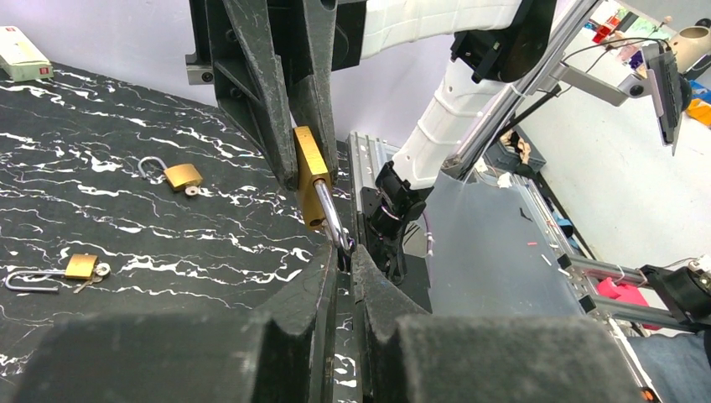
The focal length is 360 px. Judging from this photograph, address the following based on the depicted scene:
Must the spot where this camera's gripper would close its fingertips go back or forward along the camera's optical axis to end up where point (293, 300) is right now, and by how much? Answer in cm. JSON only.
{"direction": "back", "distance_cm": 6.6}

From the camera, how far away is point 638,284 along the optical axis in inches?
34.60

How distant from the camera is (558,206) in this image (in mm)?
2733

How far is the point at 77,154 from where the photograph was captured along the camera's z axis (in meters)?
0.548

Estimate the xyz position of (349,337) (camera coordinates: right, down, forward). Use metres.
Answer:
(0.000, 0.187, 0.511)

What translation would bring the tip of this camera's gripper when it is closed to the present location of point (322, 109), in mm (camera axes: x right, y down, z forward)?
(-9, -59, 8)

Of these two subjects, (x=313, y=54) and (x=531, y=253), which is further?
(x=531, y=253)

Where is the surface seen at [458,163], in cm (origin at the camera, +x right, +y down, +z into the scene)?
(27.6, -10.5, 91.7)

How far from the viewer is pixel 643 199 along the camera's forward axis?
2.214 m

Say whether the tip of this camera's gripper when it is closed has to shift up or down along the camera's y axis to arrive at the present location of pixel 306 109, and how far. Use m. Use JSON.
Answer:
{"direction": "up", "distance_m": 0.062}

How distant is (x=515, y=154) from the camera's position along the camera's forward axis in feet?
8.942

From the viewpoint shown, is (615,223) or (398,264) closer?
(398,264)

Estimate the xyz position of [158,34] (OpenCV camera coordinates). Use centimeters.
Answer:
(-35.7, -31.9, 67.4)

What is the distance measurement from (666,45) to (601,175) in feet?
7.197

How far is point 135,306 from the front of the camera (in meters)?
0.433

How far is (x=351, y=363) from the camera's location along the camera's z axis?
487 mm

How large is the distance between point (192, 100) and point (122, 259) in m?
0.396

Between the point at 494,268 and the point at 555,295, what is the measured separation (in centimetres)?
14.9

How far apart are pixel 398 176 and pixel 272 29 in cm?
41.7

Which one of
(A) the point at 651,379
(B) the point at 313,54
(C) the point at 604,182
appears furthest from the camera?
(C) the point at 604,182

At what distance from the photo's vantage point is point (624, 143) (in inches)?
92.89

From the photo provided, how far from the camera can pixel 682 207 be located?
80.39 inches

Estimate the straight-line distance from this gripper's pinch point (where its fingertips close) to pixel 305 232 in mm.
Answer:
470

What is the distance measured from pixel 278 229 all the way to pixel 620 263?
8.311 feet

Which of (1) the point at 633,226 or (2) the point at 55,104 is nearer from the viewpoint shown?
(2) the point at 55,104

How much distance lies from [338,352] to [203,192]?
32.7cm

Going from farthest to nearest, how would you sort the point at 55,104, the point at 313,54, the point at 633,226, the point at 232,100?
1. the point at 633,226
2. the point at 55,104
3. the point at 232,100
4. the point at 313,54
